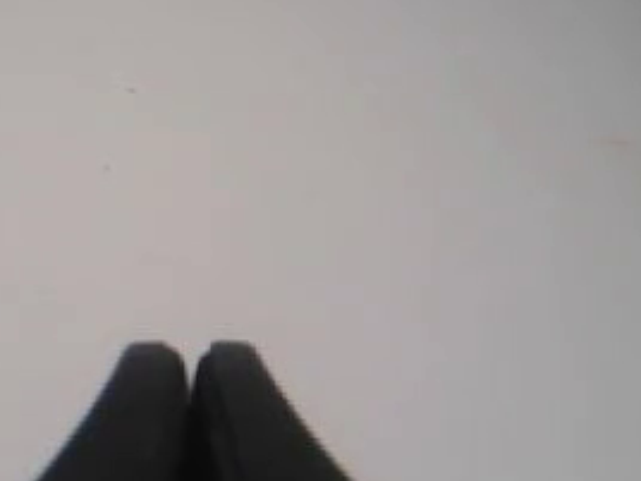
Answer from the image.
Prompt: distance from camera to pixel (89,372)?
Response: ~36.8 cm

Prompt: Between pixel (371,417) and pixel (599,128), which is at greater depth?
Response: pixel (599,128)

Prompt: What depth would a depth sensor at the camera report for pixel (548,29)?
Response: ~60.7 cm

Prompt: In this picture, how far from the camera is pixel (3,367)?
Response: ~36.3 cm

